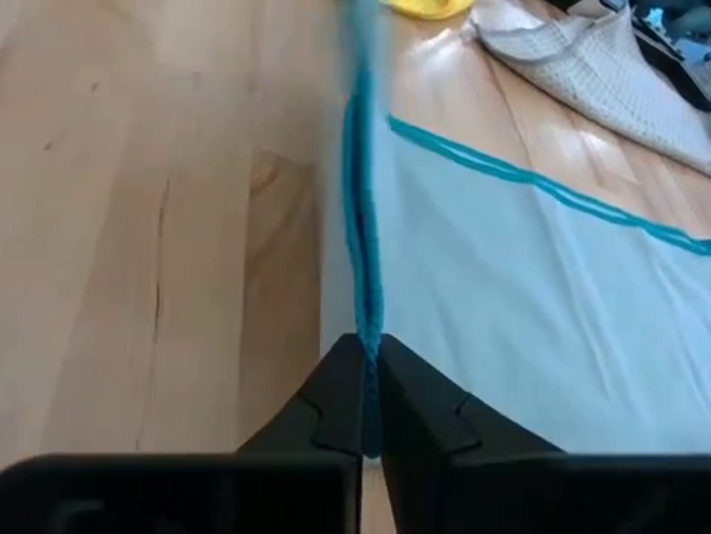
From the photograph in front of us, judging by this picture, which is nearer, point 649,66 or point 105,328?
point 105,328

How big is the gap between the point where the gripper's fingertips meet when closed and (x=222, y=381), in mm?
48

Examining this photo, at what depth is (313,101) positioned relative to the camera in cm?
22.6

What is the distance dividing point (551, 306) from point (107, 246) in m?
0.19

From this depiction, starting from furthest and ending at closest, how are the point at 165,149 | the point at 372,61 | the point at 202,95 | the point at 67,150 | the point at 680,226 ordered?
the point at 680,226, the point at 372,61, the point at 202,95, the point at 165,149, the point at 67,150

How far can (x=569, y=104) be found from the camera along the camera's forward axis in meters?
0.40

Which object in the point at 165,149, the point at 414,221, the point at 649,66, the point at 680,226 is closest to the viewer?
the point at 165,149

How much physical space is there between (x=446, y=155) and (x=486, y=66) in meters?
0.15

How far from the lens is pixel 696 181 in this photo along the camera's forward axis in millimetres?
474

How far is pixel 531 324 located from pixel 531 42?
330 mm

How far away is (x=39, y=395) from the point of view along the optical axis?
0.350 ft

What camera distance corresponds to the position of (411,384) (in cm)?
7.9

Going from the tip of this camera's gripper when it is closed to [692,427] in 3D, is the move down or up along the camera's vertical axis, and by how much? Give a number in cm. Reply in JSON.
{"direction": "down", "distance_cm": 5.9}

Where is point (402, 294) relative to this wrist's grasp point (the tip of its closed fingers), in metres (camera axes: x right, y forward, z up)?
(0.013, 0.076, 0.009)

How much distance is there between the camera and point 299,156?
0.653 ft

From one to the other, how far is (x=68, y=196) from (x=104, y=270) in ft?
0.09

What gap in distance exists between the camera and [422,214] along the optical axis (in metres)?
0.22

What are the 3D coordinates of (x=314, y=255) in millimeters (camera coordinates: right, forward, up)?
(-15, 174, 4)

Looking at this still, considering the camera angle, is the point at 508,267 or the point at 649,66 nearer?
the point at 508,267

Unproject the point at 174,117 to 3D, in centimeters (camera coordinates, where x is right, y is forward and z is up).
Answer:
(-6.8, 17.5, 5.5)

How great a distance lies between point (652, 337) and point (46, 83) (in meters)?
0.30

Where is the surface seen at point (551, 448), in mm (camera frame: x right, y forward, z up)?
(25, 63, -23)

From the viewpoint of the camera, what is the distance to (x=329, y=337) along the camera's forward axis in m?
0.16

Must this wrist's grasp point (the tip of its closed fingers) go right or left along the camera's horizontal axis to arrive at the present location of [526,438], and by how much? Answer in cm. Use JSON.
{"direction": "right", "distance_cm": 1.8}

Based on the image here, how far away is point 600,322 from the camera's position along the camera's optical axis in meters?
0.25

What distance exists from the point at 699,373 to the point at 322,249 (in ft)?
0.77

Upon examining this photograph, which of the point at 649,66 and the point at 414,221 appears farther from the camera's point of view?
the point at 649,66
